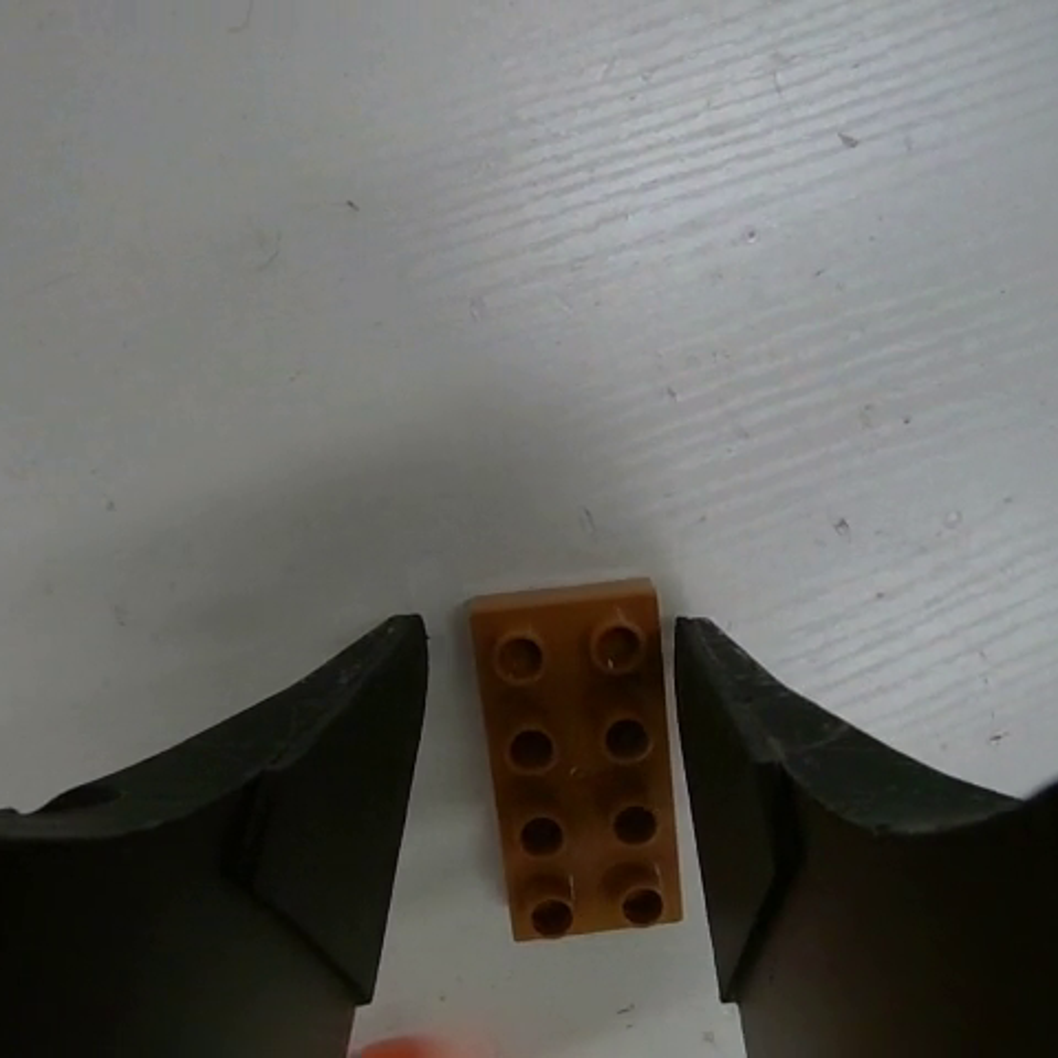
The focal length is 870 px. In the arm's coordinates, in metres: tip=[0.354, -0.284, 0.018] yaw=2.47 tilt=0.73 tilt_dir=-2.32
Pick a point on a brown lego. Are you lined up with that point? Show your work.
Brown lego: at (574, 761)
Where the gripper would land if lowered vertically: (545, 635)
Gap right in the image: about 0.005 m
Gap up in the image: about -0.022 m
Image right, in the arm's axes = (cos(yaw), sin(yaw)) = (cos(2.47), sin(2.47)) = (-0.783, 0.622)
Image up, in the arm's axes = (-sin(yaw), cos(yaw)) = (-0.622, -0.783)
Move = gap right * image right + gap up * image up = 0.005 * (-0.783, 0.622) + (-0.022) * (-0.622, -0.783) = (0.010, 0.020) m
Goal = tip + move = (0.354, -0.284) + (0.010, 0.020) = (0.364, -0.264) m
Distance to move = sqrt(0.010^2 + 0.020^2) = 0.022 m
Lined up (within 0.02 m)? 0.022 >= 0.02, so no
